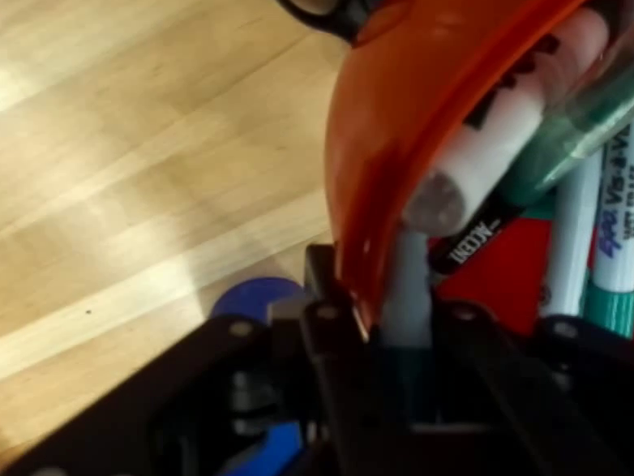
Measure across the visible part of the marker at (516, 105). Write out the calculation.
Actual size ≈ 5.8 cm
Opposite edges: (419, 229), (593, 9)
Size in pixels = sqrt((593 - 419)^2 + (229 - 9)^2) = 280 px
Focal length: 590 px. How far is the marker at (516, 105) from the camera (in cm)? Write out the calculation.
Distance from the camera = focal length * actual size / size in pixels = 590 * 5.8 / 280 = 12.2 cm
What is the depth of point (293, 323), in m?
0.13
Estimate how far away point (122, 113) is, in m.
0.26
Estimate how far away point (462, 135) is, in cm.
11.4
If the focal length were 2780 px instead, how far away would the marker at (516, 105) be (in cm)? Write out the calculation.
Distance from the camera = focal length * actual size / size in pixels = 2780 * 5.8 / 280 = 57.6 cm
